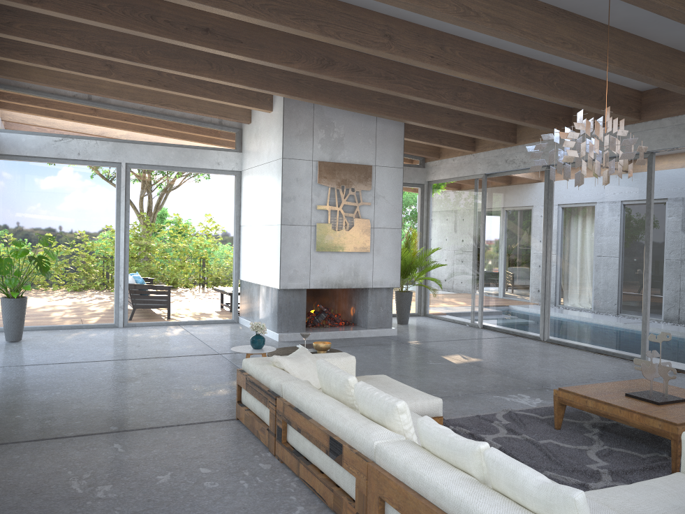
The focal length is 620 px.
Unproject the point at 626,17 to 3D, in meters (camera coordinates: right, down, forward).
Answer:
(2.68, -2.26, 5.82)

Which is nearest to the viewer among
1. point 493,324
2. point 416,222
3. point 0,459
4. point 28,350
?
point 0,459

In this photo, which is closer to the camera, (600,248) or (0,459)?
(0,459)

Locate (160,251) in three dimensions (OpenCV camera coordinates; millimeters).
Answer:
(-3060, -88, 10403)

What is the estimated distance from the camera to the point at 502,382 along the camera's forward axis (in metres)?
6.76

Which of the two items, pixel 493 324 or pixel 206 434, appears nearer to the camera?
pixel 206 434

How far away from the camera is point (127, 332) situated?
9.64 meters

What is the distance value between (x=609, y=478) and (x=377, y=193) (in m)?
6.28

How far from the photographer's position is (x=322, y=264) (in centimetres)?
934

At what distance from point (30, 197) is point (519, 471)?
919cm

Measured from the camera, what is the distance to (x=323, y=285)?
9360 millimetres

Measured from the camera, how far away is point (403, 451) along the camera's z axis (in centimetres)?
291

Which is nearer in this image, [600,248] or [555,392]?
[555,392]

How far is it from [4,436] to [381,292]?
624 centimetres

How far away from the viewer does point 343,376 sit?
12.7ft

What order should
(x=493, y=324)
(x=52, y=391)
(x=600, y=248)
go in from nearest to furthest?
(x=52, y=391), (x=600, y=248), (x=493, y=324)

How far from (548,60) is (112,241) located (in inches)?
279

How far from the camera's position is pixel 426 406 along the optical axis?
481 cm

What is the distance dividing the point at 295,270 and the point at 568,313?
4122 millimetres

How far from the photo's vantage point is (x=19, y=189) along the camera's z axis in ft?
31.1

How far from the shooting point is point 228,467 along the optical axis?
4.07 meters

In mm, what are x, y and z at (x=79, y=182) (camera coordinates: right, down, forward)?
(-4177, -1180, 9826)

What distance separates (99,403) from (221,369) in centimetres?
171
